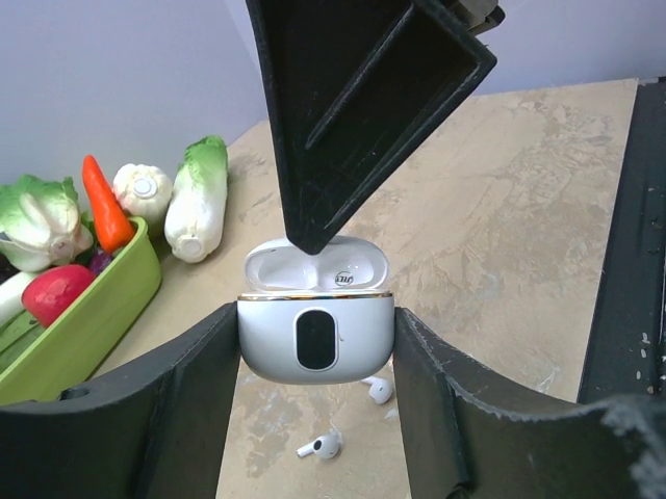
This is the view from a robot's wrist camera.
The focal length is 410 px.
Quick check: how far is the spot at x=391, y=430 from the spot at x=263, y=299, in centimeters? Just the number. 19.3
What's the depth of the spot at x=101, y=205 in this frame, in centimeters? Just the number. 49.8
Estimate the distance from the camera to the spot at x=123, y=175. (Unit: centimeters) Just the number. 51.0
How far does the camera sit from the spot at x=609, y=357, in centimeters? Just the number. 26.8
